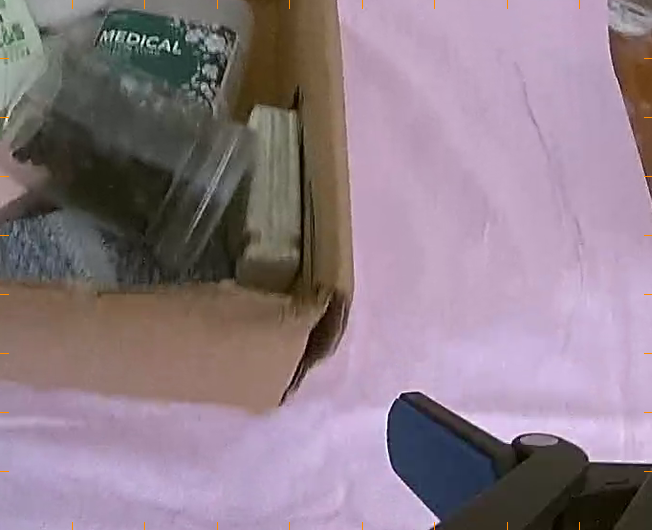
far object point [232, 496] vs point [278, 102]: point [278, 102]
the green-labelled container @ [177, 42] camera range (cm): 27.3
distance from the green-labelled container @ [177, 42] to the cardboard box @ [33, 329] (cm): 14.4
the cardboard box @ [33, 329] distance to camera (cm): 17.9
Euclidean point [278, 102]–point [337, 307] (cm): 16.6
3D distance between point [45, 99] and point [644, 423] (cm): 26.9
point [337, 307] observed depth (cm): 17.6
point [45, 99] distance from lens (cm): 21.0
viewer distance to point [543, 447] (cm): 9.7
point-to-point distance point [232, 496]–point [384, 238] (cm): 12.2
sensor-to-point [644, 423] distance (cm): 28.2
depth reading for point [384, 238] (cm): 29.9
